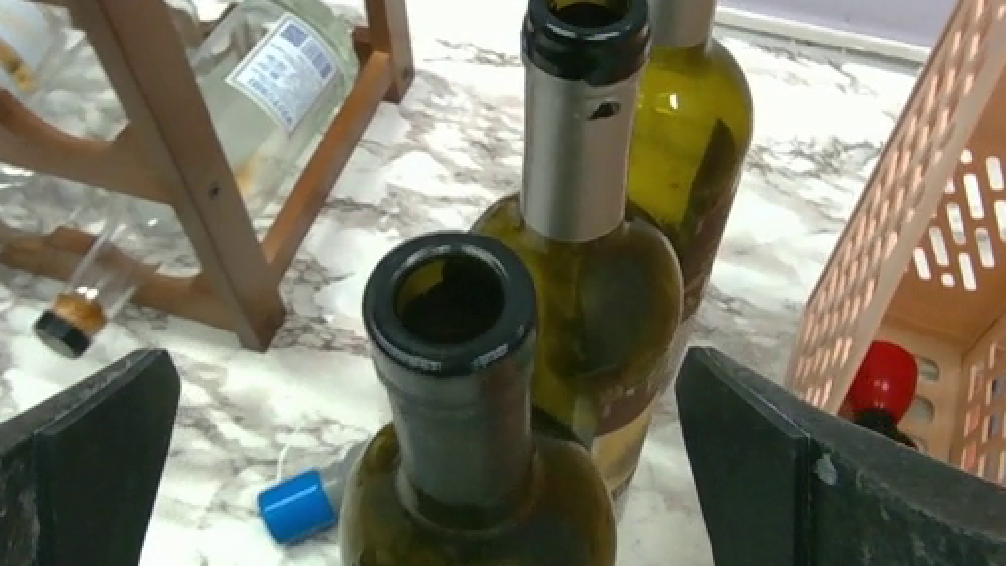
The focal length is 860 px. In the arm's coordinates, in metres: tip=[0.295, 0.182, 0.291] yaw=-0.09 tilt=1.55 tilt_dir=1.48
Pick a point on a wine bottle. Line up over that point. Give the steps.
Wine bottle: at (475, 519)
Spot straight below the gripper: (429, 367)
Gap right in the picture ≈ 0.006 m
Gap up in the picture ≈ -0.006 m
Picture right, in the arm's axes = (cos(yaw), sin(yaw)) = (cos(-0.09), sin(-0.09)) = (0.996, -0.090)
Picture up, in the arm's axes = (-sin(yaw), cos(yaw)) = (0.090, 0.996)
Move = gap right * picture right + gap up * picture up = 0.006 * (0.996, -0.090) + (-0.006) * (0.090, 0.996) = (0.005, -0.007) m
New position = tip + move = (0.295, 0.182) + (0.005, -0.007) = (0.300, 0.175) m
Length of the move = sqrt(0.005^2 + (-0.007)^2) = 0.009 m
Lined up before moving (within 0.02 m)? 0.009 < 0.02, so yes
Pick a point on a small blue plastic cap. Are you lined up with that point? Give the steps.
Small blue plastic cap: at (295, 505)
Spot straight below the gripper: (429, 367)
Gap right in the picture ≈ -0.086 m
Gap up in the picture ≈ 0.080 m (measured in the arm's xy plane; from this camera angle, the point appears below the landing spot)
Picture right, in the arm's axes = (cos(yaw), sin(yaw)) = (cos(-0.09), sin(-0.09)) = (0.996, -0.090)
Picture up, in the arm's axes = (-sin(yaw), cos(yaw)) = (0.090, 0.996)
Move = gap right * picture right + gap up * picture up = -0.086 * (0.996, -0.090) + 0.080 * (0.090, 0.996) = (-0.078, 0.087) m
New position = tip + move = (0.295, 0.182) + (-0.078, 0.087) = (0.217, 0.269) m
Length of the move = sqrt((-0.078)^2 + 0.087^2) = 0.117 m
Lined up (within 0.02 m)? 0.117 >= 0.02, so no
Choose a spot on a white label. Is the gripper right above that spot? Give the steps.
White label: at (289, 70)
Spot straight below the gripper: (429, 367)
Gap right in the picture ≈ -0.105 m
Gap up in the picture ≈ 0.322 m
Picture right, in the arm's axes = (cos(yaw), sin(yaw)) = (cos(-0.09), sin(-0.09)) = (0.996, -0.090)
Picture up, in the arm's axes = (-sin(yaw), cos(yaw)) = (0.090, 0.996)
Move = gap right * picture right + gap up * picture up = -0.105 * (0.996, -0.090) + 0.322 * (0.090, 0.996) = (-0.076, 0.330) m
New position = tip + move = (0.295, 0.182) + (-0.076, 0.330) = (0.219, 0.512) m
Length of the move = sqrt((-0.076)^2 + 0.330^2) = 0.339 m
Lined up (within 0.02 m)? 0.339 >= 0.02, so no
